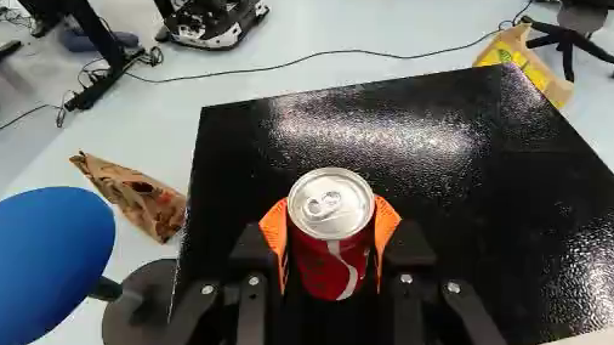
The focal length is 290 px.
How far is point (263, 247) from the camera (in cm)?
14.4
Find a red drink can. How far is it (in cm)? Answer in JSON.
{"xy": [331, 203], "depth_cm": 19.0}
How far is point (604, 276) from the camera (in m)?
0.250
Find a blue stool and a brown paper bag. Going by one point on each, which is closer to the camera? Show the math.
Blue stool: at (29, 258), depth ~ 49.4 cm
Brown paper bag: at (151, 203), depth ~ 97.4 cm
Depths: 49.4 < 97.4
Closer: blue stool
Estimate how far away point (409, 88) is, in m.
0.412
